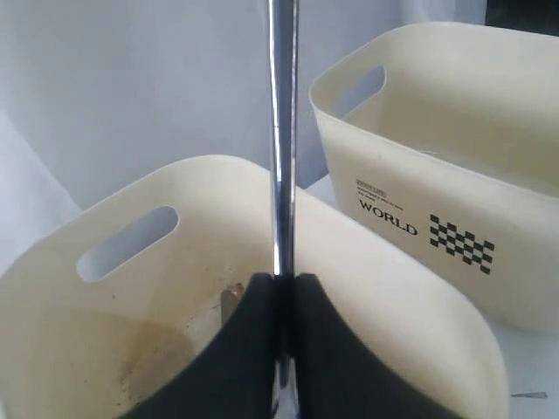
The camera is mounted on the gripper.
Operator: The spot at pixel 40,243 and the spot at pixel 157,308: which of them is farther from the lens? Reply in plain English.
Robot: the spot at pixel 157,308
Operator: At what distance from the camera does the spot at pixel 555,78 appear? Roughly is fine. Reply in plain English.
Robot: Looks like 35 cm.
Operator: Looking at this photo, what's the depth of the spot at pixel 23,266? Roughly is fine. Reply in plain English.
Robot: Maybe 26 cm.
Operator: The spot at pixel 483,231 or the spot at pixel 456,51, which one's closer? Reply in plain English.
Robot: the spot at pixel 483,231
